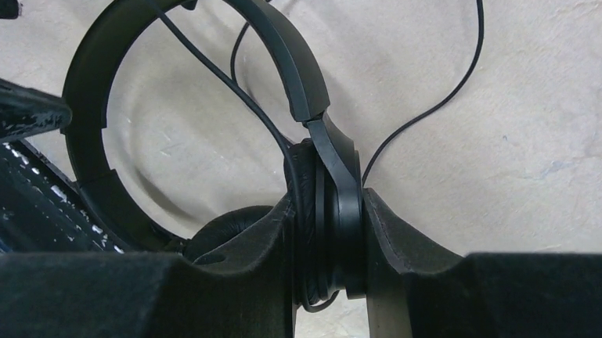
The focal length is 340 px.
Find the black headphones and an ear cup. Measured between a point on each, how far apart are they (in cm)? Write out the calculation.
Black headphones: pixel (323, 158), depth ≈ 12.1 cm
Ear cup: pixel (303, 150), depth ≈ 13.0 cm
Offset across the image ≈ 0.9 cm
Depth offset = 13.0 - 12.1 = 0.9 cm
Straight-line distance = sqrt(offset across the image^2 + depth offset^2) = sqrt(0.9^2 + 0.9^2) = 1.3 cm
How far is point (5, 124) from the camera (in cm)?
11.9
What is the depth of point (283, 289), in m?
0.083
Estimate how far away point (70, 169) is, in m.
0.233
